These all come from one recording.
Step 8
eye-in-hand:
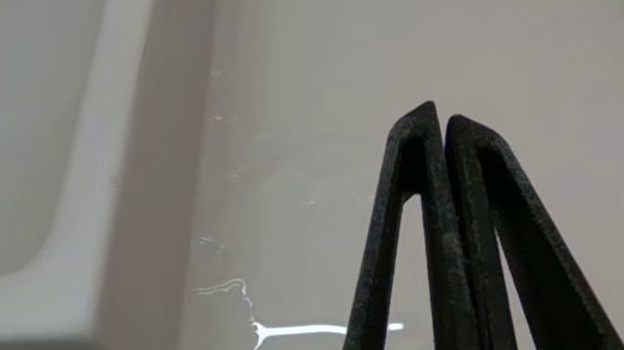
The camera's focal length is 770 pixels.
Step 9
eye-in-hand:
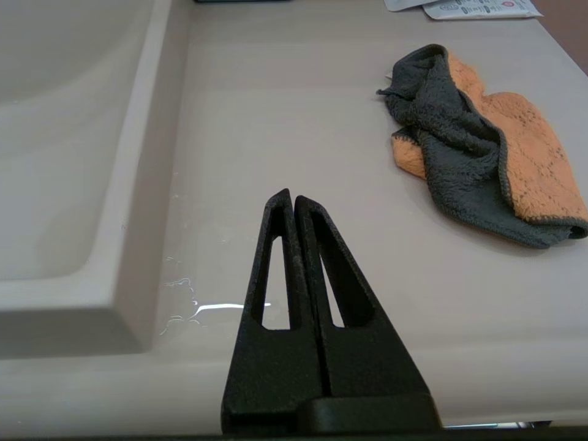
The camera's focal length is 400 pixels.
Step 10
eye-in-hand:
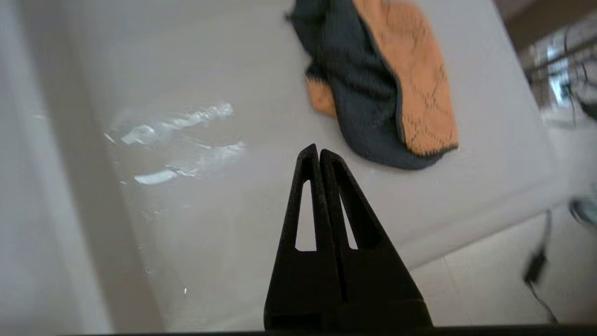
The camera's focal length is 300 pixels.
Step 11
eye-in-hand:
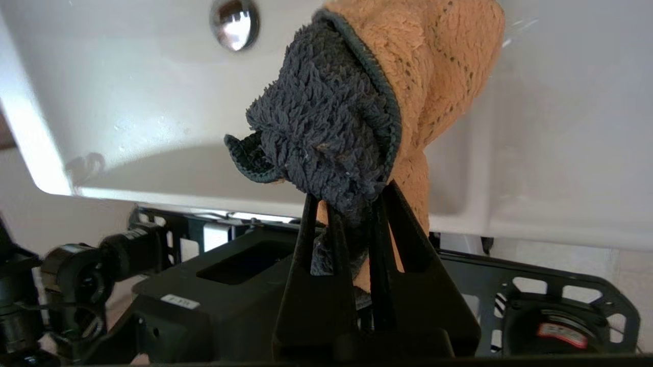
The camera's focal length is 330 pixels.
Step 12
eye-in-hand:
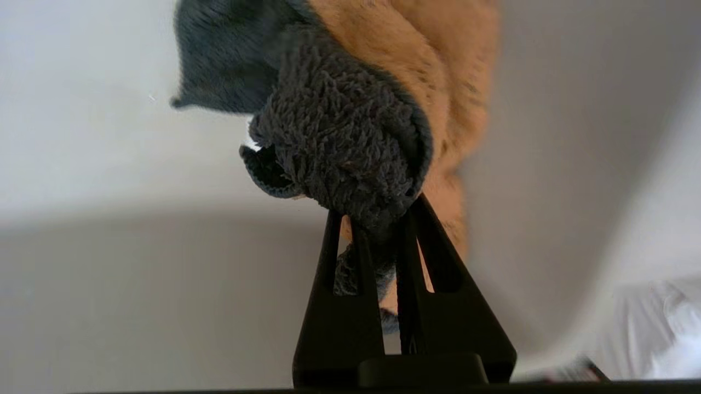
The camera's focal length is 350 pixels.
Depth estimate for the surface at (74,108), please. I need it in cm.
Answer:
17.8 cm
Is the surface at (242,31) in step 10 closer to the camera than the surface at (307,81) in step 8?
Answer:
yes
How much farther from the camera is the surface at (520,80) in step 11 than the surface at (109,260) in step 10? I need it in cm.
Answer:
6.2 cm
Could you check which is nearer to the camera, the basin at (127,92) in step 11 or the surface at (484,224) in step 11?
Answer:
the surface at (484,224) in step 11
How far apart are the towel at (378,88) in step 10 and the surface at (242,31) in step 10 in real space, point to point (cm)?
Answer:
12.2 cm
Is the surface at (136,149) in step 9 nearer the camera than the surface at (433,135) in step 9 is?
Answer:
yes
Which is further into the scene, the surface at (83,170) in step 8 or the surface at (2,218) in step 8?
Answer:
the surface at (2,218) in step 8
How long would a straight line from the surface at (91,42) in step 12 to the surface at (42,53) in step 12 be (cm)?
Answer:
2.6 cm
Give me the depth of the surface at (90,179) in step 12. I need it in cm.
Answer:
20.5 cm
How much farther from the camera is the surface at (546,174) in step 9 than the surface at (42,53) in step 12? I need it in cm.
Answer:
11.8 cm
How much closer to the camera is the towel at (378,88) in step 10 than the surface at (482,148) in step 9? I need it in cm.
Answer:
4.3 cm
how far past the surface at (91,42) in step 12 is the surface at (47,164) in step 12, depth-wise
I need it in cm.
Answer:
3.6 cm
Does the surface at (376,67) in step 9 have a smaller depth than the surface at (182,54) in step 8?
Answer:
no
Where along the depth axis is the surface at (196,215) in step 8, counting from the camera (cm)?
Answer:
26.6 cm
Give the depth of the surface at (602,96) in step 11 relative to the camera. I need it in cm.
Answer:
23.5 cm
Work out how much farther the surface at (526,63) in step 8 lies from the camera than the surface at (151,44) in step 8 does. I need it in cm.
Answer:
4.2 cm
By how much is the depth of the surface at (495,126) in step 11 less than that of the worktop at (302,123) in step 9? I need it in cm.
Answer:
8.5 cm
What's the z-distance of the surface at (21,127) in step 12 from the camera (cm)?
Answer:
18.3 cm
